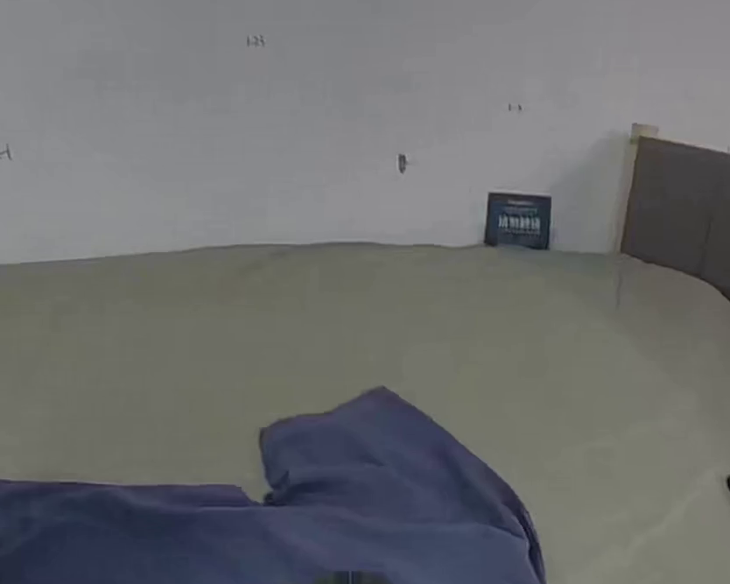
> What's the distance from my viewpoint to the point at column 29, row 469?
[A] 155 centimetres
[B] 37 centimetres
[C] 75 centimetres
[B] 37 centimetres
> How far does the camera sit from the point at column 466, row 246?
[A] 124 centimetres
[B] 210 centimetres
[A] 124 centimetres
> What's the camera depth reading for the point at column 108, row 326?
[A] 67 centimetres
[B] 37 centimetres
[A] 67 centimetres
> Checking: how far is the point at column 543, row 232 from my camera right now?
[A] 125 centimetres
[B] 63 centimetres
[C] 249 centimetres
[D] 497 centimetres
[A] 125 centimetres
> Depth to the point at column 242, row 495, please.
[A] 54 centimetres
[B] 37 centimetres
[B] 37 centimetres
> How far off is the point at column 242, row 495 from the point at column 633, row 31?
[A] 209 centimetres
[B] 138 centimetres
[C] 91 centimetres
[B] 138 centimetres
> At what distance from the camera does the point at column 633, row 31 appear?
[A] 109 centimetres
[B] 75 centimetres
[A] 109 centimetres
